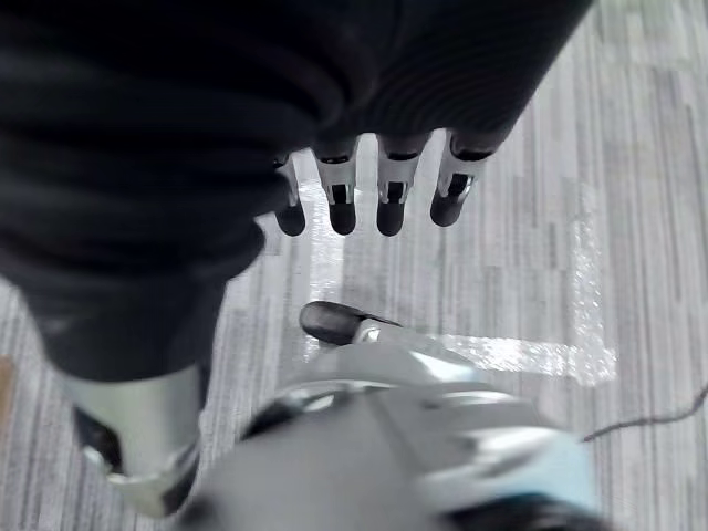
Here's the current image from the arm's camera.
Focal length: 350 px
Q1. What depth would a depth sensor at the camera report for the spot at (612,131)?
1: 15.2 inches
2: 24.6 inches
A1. 2

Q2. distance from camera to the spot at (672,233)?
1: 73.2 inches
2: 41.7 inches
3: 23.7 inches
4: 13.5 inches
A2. 3

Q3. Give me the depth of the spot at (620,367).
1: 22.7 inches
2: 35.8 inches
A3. 1

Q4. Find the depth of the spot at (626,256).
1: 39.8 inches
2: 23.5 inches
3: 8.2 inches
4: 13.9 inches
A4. 2

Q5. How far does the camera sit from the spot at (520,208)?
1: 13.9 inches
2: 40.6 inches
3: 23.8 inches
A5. 3

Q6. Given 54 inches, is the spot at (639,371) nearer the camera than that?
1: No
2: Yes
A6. 2

